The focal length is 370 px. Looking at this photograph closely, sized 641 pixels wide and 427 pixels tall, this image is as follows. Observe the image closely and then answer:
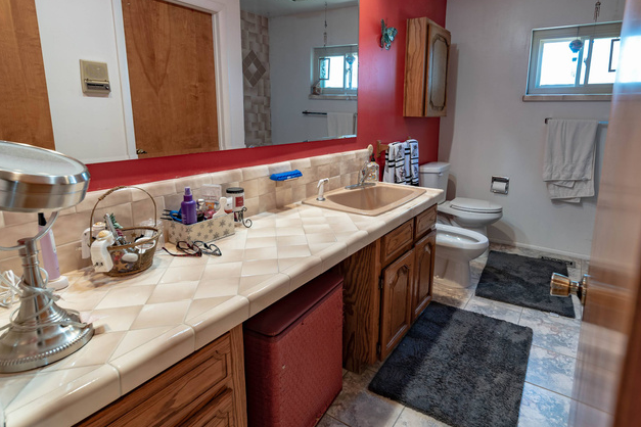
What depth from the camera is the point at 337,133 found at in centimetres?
209

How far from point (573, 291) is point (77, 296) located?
3.67 ft

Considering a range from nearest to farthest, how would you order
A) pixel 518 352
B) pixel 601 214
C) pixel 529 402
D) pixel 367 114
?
pixel 601 214 < pixel 529 402 < pixel 518 352 < pixel 367 114

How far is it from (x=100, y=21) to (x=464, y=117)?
2878mm

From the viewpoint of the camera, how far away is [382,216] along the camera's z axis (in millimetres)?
1627

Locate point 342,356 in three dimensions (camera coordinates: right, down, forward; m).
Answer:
(0.12, 0.66, 1.79)

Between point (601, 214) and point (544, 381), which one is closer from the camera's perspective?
point (601, 214)

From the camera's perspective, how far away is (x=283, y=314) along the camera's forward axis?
1229 millimetres

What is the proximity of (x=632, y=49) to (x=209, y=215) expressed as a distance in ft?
4.01

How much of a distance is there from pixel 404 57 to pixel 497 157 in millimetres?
1263

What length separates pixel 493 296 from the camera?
2.40m

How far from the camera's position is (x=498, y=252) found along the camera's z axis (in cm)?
311

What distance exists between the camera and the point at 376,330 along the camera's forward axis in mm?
1737

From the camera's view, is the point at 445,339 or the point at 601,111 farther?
the point at 601,111

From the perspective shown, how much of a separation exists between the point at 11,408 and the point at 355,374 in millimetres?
1372

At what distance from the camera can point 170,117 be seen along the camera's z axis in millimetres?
1325

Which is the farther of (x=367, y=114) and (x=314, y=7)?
(x=367, y=114)

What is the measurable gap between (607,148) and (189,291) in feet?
3.21

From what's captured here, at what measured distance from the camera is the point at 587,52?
2549 mm

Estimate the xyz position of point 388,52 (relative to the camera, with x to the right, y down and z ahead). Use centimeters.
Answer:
(49, -112, 242)

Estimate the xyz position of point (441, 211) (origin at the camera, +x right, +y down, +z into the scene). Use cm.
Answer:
(103, -2, 297)

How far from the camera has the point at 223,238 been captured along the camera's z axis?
1.38 metres

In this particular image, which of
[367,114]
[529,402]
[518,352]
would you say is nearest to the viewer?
[529,402]
